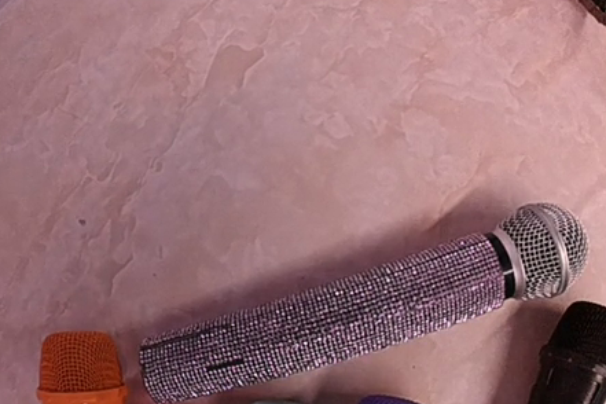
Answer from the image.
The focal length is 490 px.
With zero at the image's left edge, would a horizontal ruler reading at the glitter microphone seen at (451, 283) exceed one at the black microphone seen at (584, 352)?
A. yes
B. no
B
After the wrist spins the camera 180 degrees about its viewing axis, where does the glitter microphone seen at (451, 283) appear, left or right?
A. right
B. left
B
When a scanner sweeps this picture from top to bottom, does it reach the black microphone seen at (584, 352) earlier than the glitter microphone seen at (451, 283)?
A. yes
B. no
B
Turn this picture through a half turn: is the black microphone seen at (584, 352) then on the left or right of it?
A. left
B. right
A
